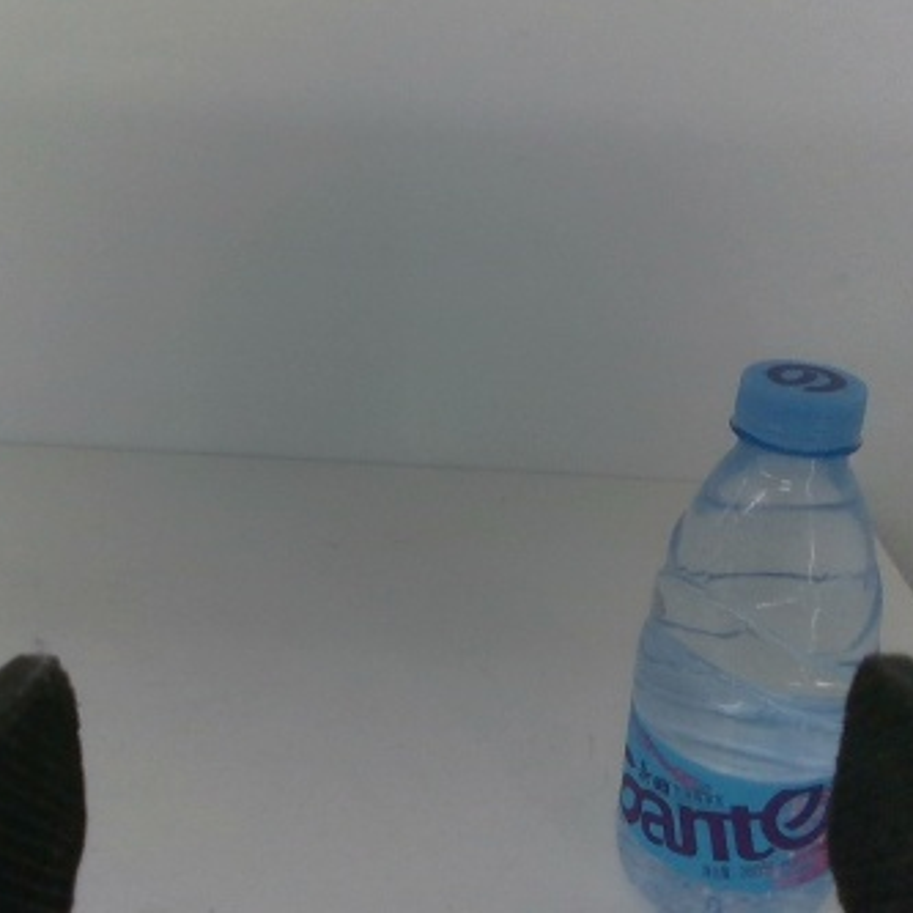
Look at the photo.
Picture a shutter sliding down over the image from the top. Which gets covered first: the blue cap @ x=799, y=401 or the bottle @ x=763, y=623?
the blue cap
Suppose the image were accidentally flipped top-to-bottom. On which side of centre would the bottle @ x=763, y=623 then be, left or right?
right
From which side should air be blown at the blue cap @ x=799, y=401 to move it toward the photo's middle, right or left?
right
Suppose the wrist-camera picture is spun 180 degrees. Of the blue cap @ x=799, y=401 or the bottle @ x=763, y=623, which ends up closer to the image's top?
the bottle
